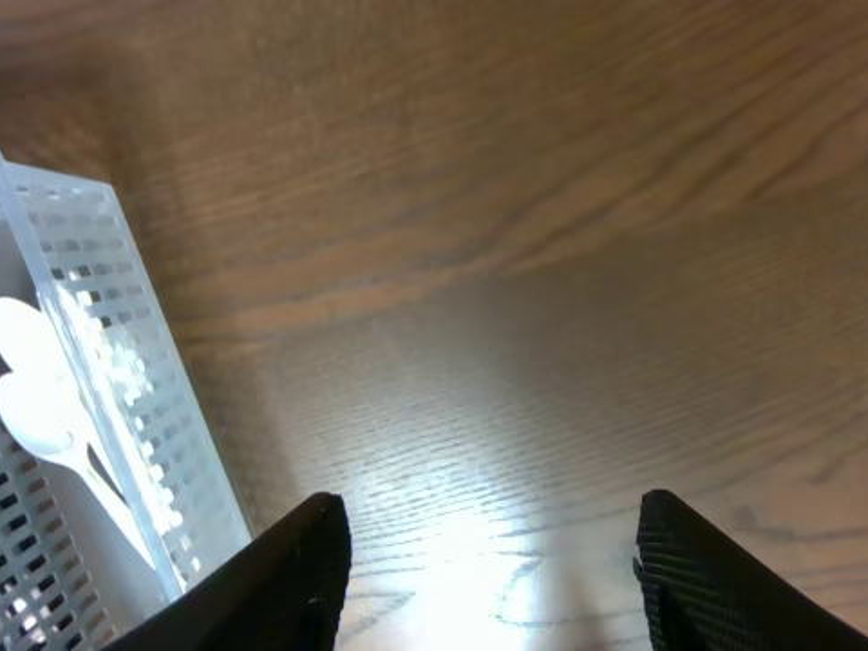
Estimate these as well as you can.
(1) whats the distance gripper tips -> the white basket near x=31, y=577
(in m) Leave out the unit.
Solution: 0.372
